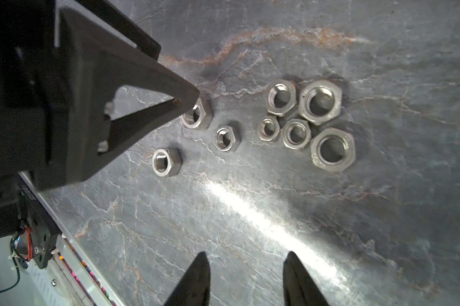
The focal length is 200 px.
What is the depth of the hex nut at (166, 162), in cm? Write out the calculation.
True span ≈ 2.3 cm
Edges: (166, 148), (166, 176)
Apparent span = 176 − 148 = 28 px
Distance = focal length × true span ÷ apparent span = 200 × 2.3 ÷ 28 = 16.4 cm
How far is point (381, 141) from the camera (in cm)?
11.3
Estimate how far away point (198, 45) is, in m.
0.165
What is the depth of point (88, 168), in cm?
8.6
